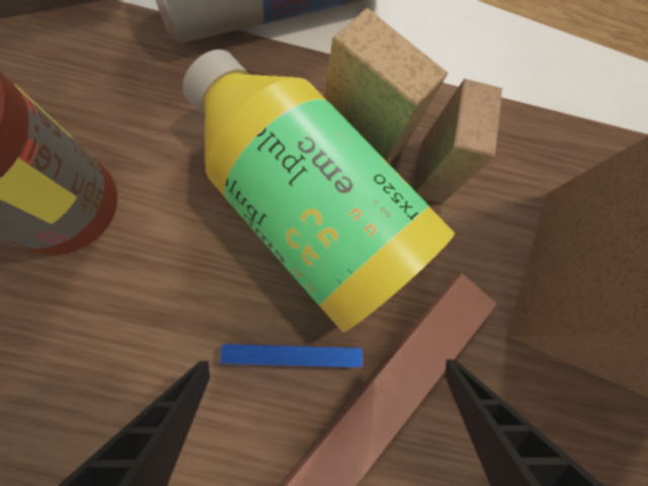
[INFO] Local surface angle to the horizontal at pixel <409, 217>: 21°
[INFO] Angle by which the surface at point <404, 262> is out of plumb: 85°
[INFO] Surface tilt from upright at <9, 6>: 0°
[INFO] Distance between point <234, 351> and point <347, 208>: 3.3 inches
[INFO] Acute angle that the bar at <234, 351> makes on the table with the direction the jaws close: 2°
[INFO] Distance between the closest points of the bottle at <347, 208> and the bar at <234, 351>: 0.4 inches
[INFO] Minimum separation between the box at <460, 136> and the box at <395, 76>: 0.4 inches
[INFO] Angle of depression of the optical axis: 75°
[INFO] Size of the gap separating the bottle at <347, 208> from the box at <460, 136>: 0.7 inches
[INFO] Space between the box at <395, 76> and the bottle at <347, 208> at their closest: 0.3 inches
